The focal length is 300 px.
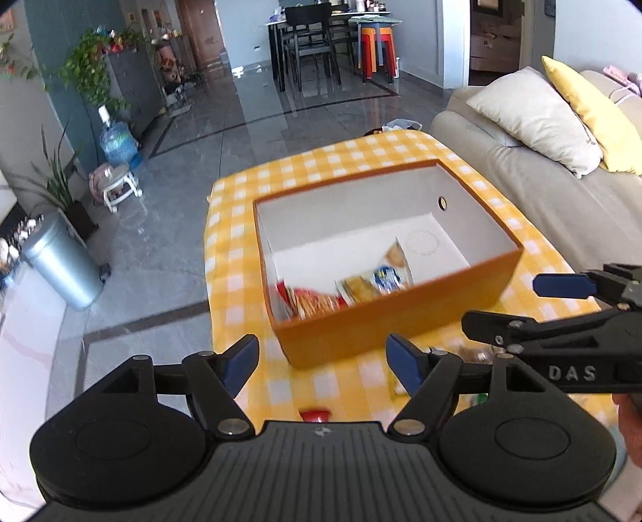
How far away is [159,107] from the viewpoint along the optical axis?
259.4 centimetres

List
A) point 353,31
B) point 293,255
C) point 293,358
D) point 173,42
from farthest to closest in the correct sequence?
point 173,42
point 353,31
point 293,255
point 293,358

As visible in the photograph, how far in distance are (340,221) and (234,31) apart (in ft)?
14.863

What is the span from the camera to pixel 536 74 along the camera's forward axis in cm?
63.1

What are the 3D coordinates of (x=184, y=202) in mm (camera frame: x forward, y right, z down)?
(1361, -688, -328)

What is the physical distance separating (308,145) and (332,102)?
30.35 inches

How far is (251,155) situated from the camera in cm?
159.7

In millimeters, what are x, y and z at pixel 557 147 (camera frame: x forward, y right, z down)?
(532, 590, -304)

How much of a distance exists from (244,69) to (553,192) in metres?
4.456

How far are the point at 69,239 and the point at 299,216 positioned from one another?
1056 mm

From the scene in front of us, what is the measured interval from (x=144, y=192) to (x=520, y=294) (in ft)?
6.089

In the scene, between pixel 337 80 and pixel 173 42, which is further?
pixel 173 42

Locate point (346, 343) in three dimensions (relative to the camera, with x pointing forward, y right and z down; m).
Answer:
(0.310, 0.025, 0.079)

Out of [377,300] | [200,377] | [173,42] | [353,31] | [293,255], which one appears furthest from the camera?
[173,42]

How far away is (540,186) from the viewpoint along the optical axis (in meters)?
0.556

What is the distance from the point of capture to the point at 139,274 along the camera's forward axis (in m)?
1.064

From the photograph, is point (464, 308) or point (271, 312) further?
point (464, 308)

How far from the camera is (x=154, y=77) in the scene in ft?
8.131

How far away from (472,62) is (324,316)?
3404 millimetres

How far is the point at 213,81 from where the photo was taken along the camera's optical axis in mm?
3522

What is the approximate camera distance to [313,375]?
1.097 ft

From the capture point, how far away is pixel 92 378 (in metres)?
0.763

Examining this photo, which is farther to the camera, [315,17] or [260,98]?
[260,98]
